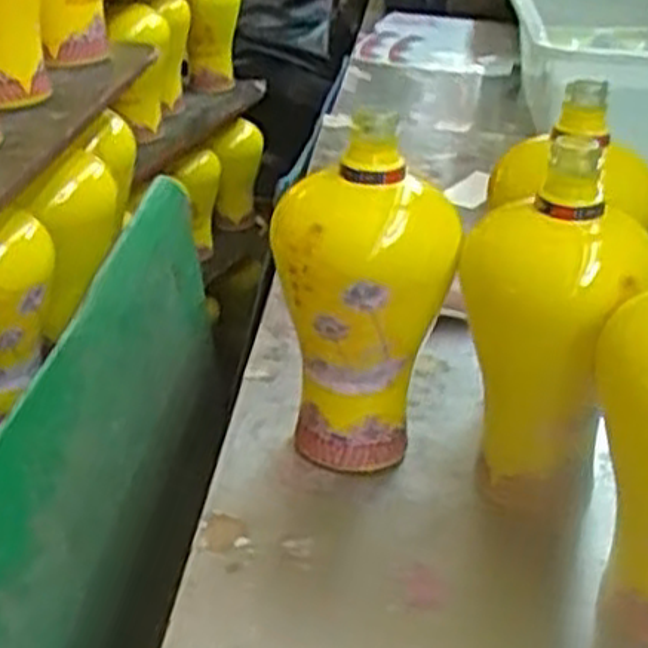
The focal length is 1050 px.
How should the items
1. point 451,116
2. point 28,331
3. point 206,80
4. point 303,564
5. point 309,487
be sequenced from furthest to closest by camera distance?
point 206,80 → point 451,116 → point 28,331 → point 309,487 → point 303,564

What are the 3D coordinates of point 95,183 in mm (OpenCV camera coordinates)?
(-174, -108, 805)

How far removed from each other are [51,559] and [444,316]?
1.115 feet

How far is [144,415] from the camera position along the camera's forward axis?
84.2cm

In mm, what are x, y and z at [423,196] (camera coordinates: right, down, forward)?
(54, -70, 568)

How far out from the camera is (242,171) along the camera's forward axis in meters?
1.56

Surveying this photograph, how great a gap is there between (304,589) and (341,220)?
194 millimetres

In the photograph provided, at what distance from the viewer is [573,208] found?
0.53m

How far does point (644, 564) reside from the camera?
50.5 cm

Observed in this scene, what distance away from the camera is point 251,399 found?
2.306ft

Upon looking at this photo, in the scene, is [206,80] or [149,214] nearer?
[149,214]

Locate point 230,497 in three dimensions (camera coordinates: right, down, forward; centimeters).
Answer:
(-5.3, 9.9, 60.6)

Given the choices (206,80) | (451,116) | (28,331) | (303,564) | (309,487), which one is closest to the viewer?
(303,564)

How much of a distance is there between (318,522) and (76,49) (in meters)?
0.42

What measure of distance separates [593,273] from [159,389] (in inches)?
17.62

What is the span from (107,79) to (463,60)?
29.65 inches

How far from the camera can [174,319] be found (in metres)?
0.94

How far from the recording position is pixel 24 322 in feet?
2.31

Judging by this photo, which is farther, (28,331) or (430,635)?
(28,331)

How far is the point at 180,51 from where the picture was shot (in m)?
1.34

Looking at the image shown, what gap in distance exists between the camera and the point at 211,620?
523 mm

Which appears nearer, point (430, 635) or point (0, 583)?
point (430, 635)

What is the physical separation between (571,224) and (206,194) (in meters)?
1.00
